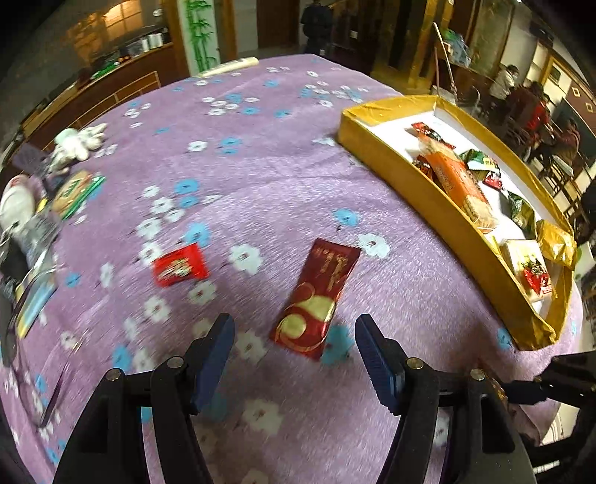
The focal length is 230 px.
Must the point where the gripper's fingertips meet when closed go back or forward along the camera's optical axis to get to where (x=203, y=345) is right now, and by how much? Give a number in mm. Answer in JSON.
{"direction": "back", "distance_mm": 45}

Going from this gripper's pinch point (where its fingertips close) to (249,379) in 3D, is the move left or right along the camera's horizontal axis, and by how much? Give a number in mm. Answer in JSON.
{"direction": "left", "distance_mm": 28}

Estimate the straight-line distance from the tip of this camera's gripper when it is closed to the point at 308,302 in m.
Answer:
0.014

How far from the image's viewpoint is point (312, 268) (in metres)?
0.156

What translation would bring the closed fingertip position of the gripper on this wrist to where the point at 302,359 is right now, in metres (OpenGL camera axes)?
(0.005, -0.030, -0.003)

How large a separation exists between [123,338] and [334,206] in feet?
0.665

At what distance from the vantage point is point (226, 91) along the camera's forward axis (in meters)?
0.309

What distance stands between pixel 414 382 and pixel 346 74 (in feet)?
1.730

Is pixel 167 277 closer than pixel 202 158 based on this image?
Yes

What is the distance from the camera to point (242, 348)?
0.135m

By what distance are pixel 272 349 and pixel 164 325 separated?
0.255 feet

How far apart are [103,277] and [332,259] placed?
198mm

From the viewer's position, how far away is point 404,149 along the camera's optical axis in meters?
0.230

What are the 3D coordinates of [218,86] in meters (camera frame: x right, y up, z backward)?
(-0.142, 0.318, -0.321)

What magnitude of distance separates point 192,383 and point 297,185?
0.574 ft

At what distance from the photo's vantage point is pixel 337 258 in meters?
0.161

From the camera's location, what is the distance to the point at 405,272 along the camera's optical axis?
0.528 ft

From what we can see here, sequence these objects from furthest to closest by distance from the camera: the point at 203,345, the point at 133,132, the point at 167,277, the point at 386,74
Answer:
the point at 386,74 > the point at 133,132 > the point at 167,277 > the point at 203,345

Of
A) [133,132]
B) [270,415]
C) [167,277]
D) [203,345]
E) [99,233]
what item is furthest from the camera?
[133,132]

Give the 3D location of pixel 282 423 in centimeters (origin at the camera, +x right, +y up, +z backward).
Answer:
(-0.7, -10.2, -11.3)

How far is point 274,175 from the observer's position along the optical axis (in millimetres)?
203

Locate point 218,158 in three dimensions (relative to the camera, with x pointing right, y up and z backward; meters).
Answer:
(-0.081, 0.105, -0.218)

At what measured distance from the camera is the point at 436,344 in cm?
13.4

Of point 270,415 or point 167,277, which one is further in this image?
point 167,277

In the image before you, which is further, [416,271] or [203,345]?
[416,271]

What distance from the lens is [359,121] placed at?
223 millimetres

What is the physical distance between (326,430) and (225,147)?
0.278 metres
